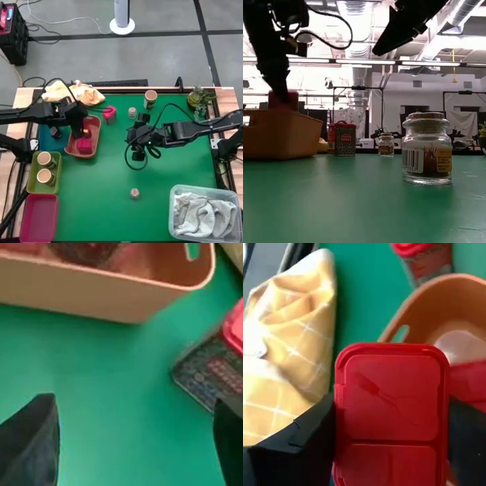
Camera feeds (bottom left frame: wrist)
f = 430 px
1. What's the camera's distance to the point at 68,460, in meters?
0.302 m
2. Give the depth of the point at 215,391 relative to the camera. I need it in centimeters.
34.2 cm
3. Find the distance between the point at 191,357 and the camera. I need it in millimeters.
335 mm
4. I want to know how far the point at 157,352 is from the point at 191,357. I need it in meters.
0.041 m
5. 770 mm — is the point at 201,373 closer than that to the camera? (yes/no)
Yes
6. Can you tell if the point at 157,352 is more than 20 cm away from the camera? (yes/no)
Yes
